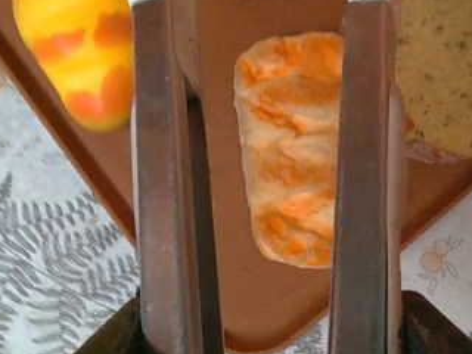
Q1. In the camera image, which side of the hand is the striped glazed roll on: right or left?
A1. Right

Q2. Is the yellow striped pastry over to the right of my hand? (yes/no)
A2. No

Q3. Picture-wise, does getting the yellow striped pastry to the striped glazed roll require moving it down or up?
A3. Down

